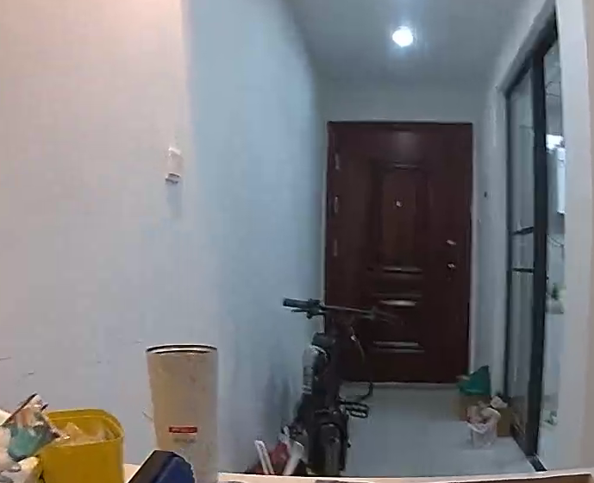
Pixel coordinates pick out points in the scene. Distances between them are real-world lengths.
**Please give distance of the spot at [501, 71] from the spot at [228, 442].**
106.6 inches

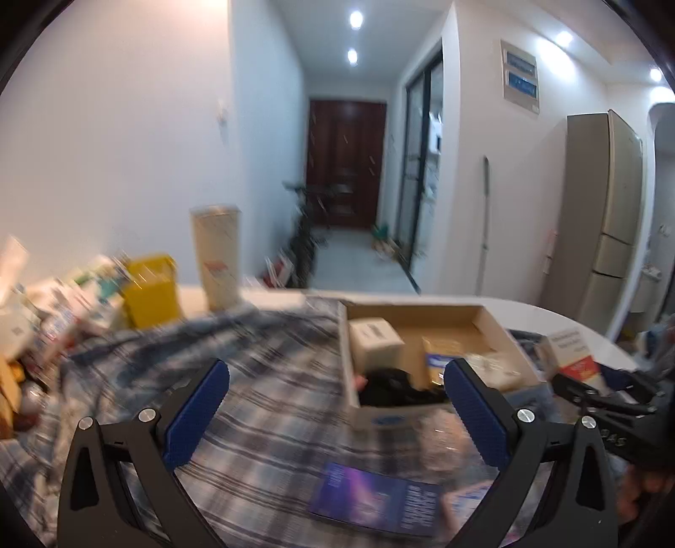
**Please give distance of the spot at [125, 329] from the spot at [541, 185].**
82.0 inches

